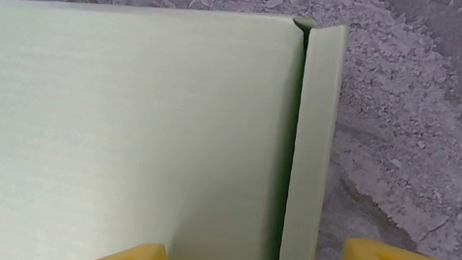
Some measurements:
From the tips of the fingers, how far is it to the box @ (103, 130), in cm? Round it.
Approximately 5cm
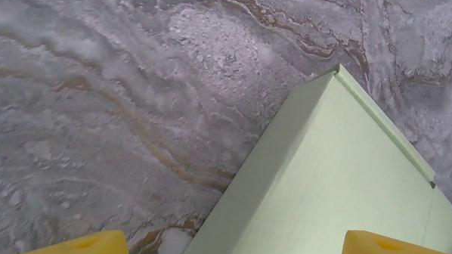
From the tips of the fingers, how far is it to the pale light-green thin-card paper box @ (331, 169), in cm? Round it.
Approximately 7cm
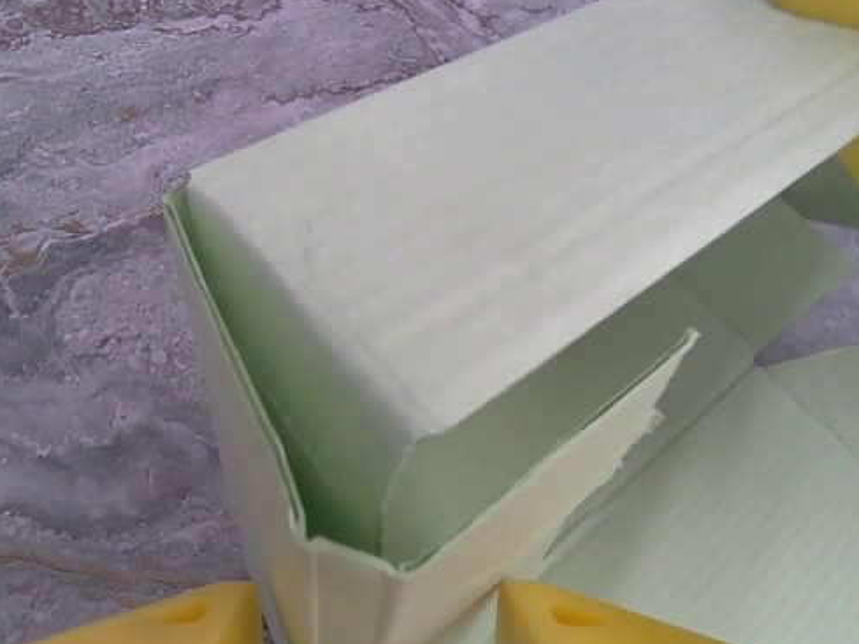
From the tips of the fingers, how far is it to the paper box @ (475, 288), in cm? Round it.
Approximately 5cm
